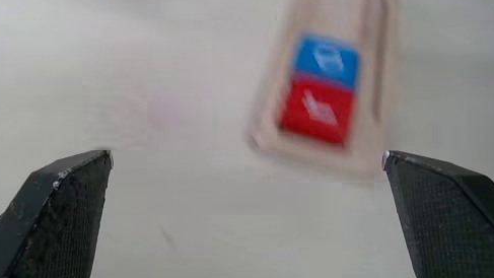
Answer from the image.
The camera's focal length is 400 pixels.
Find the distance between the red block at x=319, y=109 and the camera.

0.187 m

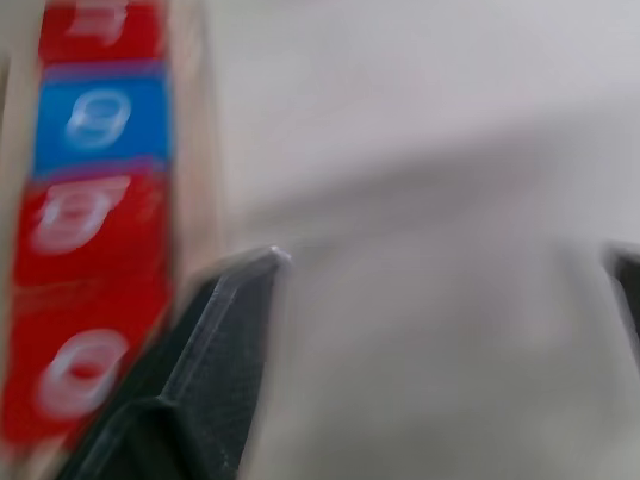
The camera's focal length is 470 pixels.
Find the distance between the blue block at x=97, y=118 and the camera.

0.122 m

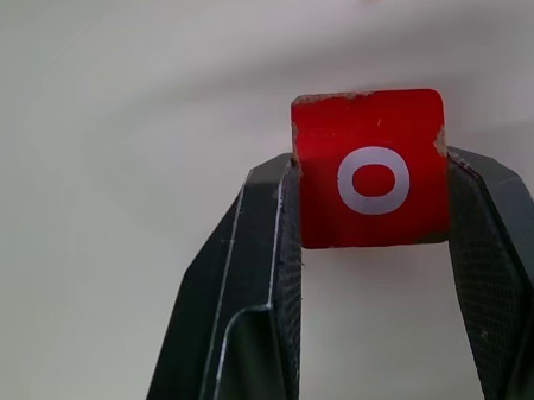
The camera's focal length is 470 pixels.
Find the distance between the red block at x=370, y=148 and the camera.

0.095 m

